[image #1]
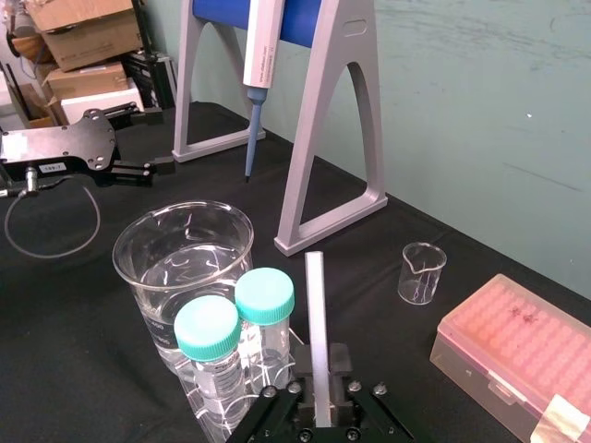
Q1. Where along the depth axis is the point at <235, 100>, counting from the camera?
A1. 128.9 centimetres

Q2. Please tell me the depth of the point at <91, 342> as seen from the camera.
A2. 32.0 centimetres

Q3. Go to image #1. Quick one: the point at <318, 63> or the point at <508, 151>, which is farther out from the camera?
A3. the point at <508, 151>

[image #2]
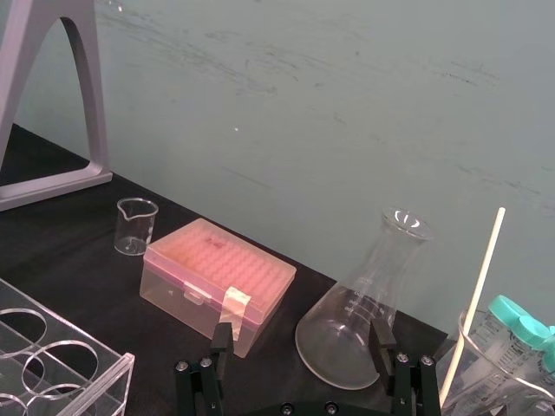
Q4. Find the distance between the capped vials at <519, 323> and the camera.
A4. 24.6 centimetres

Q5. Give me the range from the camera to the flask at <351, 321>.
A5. 27.2 centimetres

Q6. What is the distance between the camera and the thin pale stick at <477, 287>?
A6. 28.0 centimetres

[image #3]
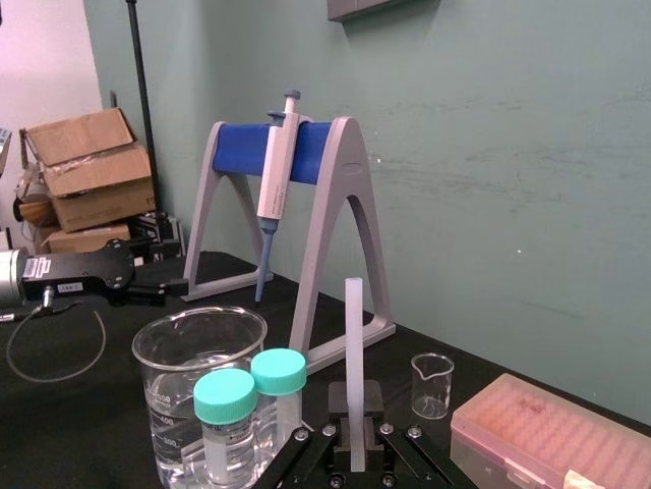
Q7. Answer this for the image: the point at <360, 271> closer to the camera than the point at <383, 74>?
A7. no

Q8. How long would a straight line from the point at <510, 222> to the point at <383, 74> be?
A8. 38.0 centimetres

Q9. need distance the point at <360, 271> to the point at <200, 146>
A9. 83.4 centimetres

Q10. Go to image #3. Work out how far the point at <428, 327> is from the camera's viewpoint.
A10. 85.3 centimetres

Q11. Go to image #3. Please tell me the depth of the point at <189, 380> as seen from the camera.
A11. 24.8 centimetres

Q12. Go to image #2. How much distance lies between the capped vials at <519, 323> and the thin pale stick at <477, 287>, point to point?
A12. 4.1 centimetres

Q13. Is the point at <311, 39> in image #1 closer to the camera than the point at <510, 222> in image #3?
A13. yes

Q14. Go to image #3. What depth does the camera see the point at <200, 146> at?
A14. 143.5 centimetres

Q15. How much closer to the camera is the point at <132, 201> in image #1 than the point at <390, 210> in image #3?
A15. 36.7 centimetres

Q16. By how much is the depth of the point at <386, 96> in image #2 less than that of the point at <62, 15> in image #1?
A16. 78.6 centimetres

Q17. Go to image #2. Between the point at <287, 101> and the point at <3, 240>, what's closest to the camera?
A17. the point at <3, 240>

